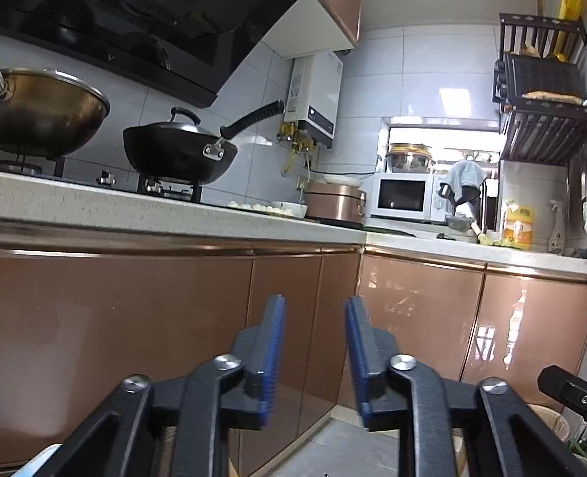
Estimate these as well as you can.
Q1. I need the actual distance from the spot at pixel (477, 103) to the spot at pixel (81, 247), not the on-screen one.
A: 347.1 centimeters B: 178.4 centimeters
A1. B

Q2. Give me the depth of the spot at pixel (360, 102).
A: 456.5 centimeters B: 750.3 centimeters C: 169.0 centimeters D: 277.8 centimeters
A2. C

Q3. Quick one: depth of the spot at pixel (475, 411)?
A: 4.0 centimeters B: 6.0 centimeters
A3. B

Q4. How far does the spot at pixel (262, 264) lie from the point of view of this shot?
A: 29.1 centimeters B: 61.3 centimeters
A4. B

